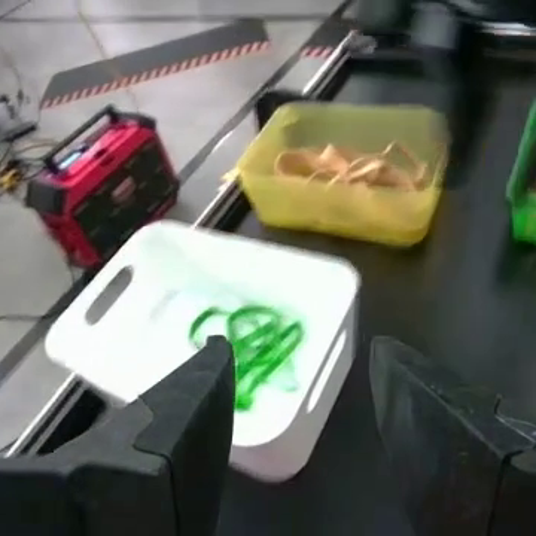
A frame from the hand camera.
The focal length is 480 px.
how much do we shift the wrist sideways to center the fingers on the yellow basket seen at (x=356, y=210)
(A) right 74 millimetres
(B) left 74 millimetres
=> A
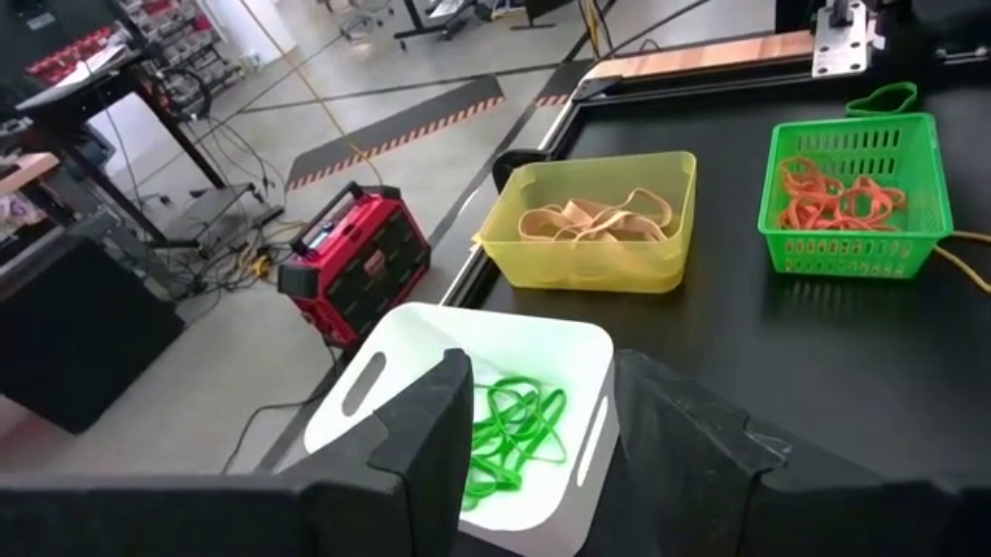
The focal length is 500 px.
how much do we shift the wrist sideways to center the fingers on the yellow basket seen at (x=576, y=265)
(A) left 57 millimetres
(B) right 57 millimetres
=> B
